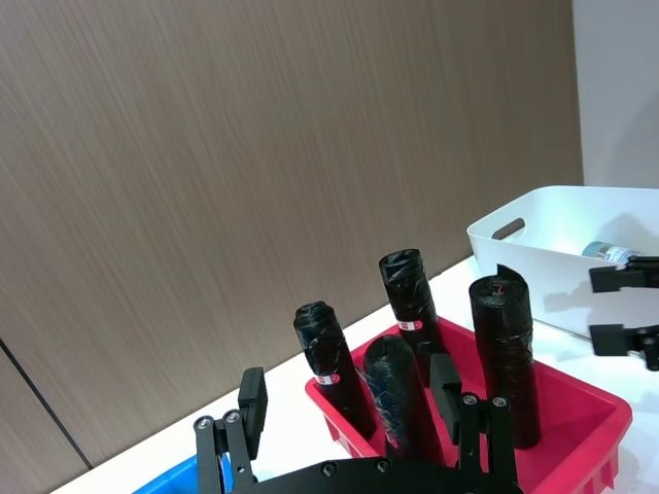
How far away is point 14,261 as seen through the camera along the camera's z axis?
1.455ft

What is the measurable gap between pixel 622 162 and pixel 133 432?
3.116 ft

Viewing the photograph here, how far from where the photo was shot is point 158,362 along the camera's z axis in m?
0.533

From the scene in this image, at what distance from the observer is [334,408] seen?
41.0 cm

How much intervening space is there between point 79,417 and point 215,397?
168 mm

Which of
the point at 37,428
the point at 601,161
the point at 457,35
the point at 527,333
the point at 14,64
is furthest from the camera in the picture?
the point at 601,161

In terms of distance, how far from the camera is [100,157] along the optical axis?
0.461 m

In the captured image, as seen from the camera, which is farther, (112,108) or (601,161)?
(601,161)

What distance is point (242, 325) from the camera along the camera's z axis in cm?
57.7

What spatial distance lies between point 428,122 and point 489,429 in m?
0.573

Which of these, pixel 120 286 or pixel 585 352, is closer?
pixel 585 352

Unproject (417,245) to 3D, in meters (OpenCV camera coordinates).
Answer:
(0.146, 0.007, 0.690)

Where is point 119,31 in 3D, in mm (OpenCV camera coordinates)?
(-235, -233, 445)

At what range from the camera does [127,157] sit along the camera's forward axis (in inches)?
18.62

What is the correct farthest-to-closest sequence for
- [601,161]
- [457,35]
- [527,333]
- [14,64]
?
[601,161] > [457,35] > [14,64] > [527,333]

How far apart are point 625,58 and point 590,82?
7.0 centimetres

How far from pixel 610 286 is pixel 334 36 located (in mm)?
454

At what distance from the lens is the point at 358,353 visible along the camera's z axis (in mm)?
463

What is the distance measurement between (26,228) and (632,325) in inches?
25.63

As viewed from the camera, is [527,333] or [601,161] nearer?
[527,333]

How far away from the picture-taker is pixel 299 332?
388 millimetres

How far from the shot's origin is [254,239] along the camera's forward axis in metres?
0.560

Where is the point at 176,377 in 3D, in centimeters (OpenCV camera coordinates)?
(-21.1, 18.5, 54.8)
